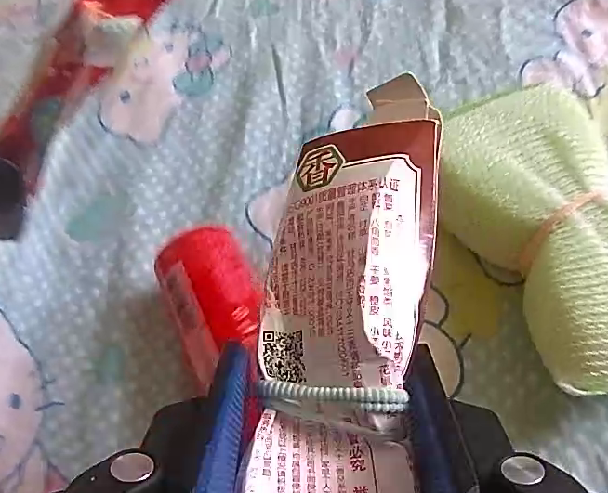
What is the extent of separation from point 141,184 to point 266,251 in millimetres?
77

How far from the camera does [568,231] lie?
17.4 cm

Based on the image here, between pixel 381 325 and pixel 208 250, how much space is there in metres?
0.109

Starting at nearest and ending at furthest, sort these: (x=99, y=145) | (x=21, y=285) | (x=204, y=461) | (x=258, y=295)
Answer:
(x=204, y=461) < (x=258, y=295) < (x=21, y=285) < (x=99, y=145)

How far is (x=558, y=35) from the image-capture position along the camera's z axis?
0.267 meters

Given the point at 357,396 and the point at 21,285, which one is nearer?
the point at 357,396

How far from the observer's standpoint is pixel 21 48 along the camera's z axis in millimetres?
366

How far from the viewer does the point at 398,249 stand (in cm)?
11.6

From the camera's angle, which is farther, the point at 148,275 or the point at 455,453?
the point at 148,275

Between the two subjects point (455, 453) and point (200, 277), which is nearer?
point (455, 453)

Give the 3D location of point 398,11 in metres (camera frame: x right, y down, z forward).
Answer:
(0.054, -0.135, 0.305)

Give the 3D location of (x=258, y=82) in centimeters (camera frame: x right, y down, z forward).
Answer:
(-2.4, -8.5, 28.7)

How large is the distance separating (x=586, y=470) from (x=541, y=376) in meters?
0.037

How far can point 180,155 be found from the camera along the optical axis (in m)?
0.269

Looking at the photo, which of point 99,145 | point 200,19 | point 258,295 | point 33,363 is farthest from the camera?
point 200,19

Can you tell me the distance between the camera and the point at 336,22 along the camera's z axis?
30.8 cm

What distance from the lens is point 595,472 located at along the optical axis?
0.159 m

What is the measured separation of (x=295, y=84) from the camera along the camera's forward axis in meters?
0.283

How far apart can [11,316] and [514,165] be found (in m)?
0.220

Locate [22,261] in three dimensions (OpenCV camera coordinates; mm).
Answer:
(-135, 8, 250)

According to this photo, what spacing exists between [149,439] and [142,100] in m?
0.246

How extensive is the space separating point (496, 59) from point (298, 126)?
0.107 metres

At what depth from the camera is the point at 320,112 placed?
26.8 centimetres
